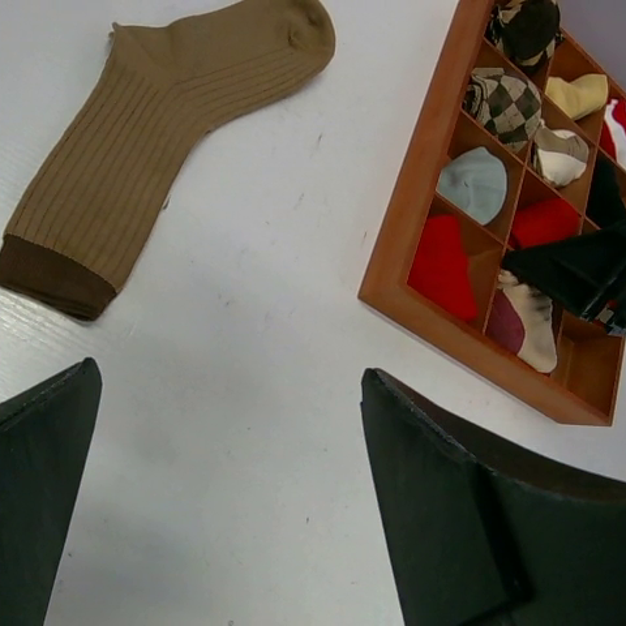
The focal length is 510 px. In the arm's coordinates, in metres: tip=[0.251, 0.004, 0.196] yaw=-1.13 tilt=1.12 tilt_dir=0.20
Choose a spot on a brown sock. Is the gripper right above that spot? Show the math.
Brown sock: pixel (175, 81)
Going straight down, the gripper lands at: (105, 393)
Gap right in the image ≈ 0.029 m
Gap up in the image ≈ 0.216 m
Image right, in the arm's axes = (cos(yaw), sin(yaw)) = (cos(-1.13), sin(-1.13)) = (0.427, -0.904)
Image up, in the arm's axes = (-sin(yaw), cos(yaw)) = (0.904, 0.427)
Move = gap right * image right + gap up * image up = 0.029 * (0.427, -0.904) + 0.216 * (0.904, 0.427) = (0.208, 0.066) m
Goal = tip + move = (0.251, 0.004) + (0.208, 0.066) = (0.459, 0.070) m
Length of the move = sqrt(0.208^2 + 0.066^2) = 0.218 m
Lined up (within 0.02 m)? 0.218 >= 0.02, so no
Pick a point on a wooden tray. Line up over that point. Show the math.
Wooden tray: pixel (578, 394)
Going straight down, the gripper lands at: (105, 393)
Gap right in the image ≈ 0.416 m
Gap up in the image ≈ 0.010 m
Image right, in the arm's axes = (cos(yaw), sin(yaw)) = (cos(-1.13), sin(-1.13)) = (0.427, -0.904)
Image up, in the arm's axes = (-sin(yaw), cos(yaw)) = (0.904, 0.427)
Move = gap right * image right + gap up * image up = 0.416 * (0.427, -0.904) + 0.010 * (0.904, 0.427) = (0.187, -0.372) m
Goal = tip + move = (0.251, 0.004) + (0.187, -0.372) = (0.438, -0.368) m
Length of the move = sqrt(0.187^2 + (-0.372)^2) = 0.416 m
Lined up before moving (within 0.02 m)? 0.416 >= 0.02, so no
